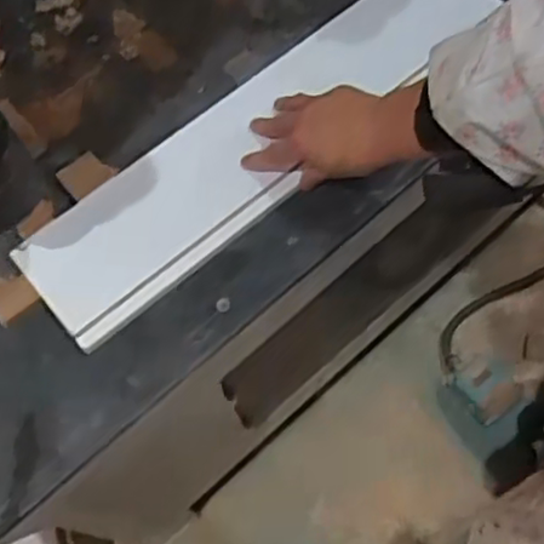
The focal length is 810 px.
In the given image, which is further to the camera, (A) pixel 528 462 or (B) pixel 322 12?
(A) pixel 528 462

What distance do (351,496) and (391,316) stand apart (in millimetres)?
303

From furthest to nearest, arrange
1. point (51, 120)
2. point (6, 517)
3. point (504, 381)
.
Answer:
point (504, 381)
point (51, 120)
point (6, 517)

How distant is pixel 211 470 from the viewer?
1239 millimetres

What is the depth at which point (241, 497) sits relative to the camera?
4.378ft

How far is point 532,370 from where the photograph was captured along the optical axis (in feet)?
4.64

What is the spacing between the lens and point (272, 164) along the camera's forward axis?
2.367ft

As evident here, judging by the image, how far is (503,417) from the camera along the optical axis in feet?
4.53

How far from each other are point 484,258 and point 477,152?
38.04 inches

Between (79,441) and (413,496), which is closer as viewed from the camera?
(79,441)

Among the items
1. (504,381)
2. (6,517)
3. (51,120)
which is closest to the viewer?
(6,517)

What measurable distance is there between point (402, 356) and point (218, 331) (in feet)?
2.47

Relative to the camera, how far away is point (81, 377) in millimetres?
690

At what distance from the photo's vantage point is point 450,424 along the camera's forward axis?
54.96 inches

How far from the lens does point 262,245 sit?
0.73m

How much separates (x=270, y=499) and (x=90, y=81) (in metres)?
0.79

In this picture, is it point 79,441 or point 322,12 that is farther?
point 322,12

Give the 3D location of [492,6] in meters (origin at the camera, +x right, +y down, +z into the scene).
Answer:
(0.225, -0.271, 0.795)

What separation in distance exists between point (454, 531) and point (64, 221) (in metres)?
0.91

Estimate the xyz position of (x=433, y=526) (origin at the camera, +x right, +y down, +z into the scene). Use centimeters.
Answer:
(26.8, 42.2, 134.5)

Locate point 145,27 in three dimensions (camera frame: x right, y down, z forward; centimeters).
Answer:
(-12.9, -25.1, 82.5)

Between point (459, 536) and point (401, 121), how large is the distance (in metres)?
0.94

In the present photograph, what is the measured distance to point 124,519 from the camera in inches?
41.08
